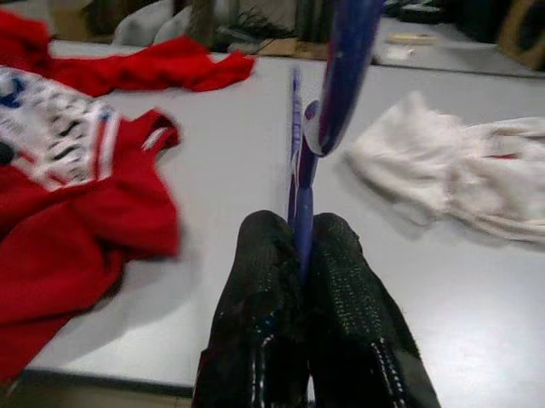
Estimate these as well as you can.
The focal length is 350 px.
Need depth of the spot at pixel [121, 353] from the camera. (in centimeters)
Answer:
Estimated at 21.2 centimeters.
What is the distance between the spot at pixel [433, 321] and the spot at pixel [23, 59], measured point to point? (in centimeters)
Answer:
Best guess: 58.6 centimeters.
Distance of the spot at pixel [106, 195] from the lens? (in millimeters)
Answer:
Roughly 278 millimeters from the viewpoint.
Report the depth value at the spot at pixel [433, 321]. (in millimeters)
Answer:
Its depth is about 241 millimeters.
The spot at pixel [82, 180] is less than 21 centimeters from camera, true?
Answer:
Nope
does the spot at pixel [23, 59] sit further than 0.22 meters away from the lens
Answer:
Yep
